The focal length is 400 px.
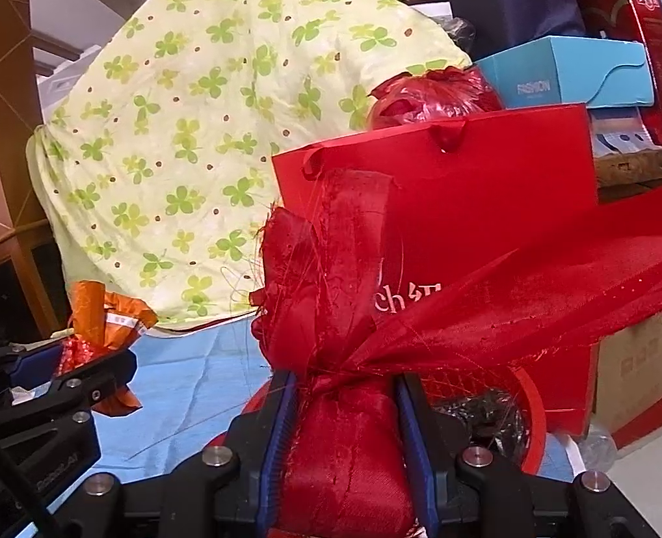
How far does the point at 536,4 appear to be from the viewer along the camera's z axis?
51.9 centimetres

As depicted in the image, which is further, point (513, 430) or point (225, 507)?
point (513, 430)

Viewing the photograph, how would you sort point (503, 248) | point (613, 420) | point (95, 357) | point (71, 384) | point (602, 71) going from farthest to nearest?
point (613, 420) > point (602, 71) > point (503, 248) > point (95, 357) > point (71, 384)

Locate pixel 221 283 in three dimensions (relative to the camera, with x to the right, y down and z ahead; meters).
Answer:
(-0.318, 0.043, 1.128)

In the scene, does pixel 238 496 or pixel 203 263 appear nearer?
pixel 238 496

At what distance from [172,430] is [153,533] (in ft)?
1.816

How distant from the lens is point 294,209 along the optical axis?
17.99 inches

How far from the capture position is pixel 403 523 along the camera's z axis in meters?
0.087

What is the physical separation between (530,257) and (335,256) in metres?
0.061

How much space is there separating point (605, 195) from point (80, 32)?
441.4 centimetres

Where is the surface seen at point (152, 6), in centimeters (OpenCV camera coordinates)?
(-64.5, -93.9, 109.7)

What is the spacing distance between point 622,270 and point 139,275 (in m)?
1.228

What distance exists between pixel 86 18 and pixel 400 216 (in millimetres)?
4054

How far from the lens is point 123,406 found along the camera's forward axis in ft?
0.584

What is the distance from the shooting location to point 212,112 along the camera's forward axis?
1.173m

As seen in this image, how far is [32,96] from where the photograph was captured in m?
1.191

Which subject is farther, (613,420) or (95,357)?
(613,420)

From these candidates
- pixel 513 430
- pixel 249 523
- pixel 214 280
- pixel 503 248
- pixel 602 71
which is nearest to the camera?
pixel 249 523

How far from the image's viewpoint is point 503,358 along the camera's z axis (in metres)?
0.097

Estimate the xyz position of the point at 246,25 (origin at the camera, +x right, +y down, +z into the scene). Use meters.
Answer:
(-0.284, -0.802, 1.119)

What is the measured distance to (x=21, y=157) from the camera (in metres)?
1.110

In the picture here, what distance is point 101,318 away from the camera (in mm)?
182

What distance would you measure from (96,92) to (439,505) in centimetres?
154.2
